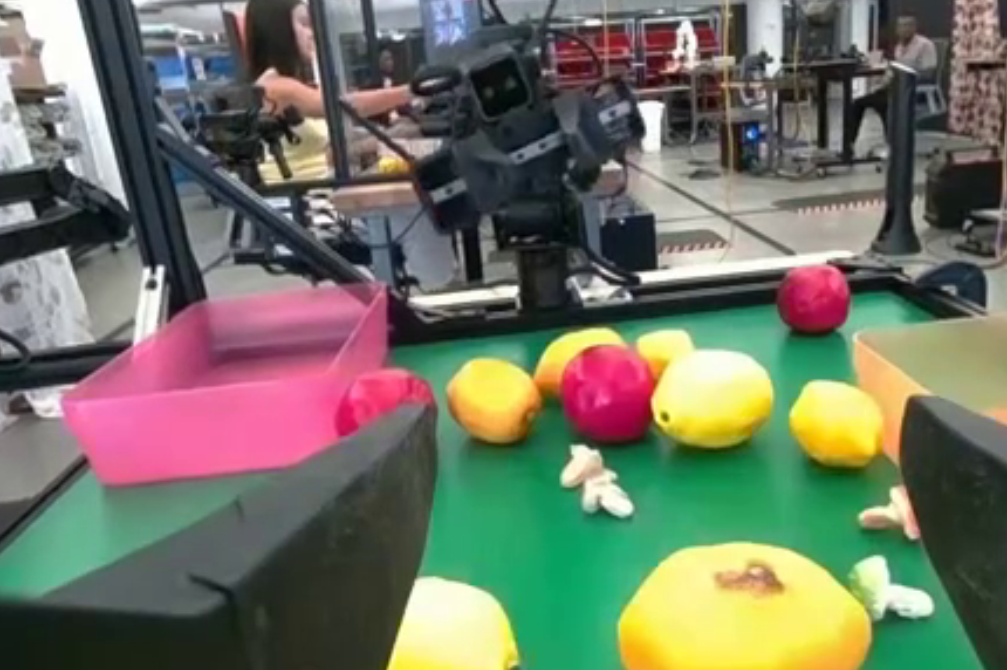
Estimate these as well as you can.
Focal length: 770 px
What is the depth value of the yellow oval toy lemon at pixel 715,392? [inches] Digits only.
19.3

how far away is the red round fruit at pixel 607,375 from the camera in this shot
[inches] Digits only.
20.5

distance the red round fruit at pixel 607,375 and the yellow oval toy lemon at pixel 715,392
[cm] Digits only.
7.5

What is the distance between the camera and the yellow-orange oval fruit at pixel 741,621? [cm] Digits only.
27.0

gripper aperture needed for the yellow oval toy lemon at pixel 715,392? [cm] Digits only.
7.9

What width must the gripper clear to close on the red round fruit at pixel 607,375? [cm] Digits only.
6.2

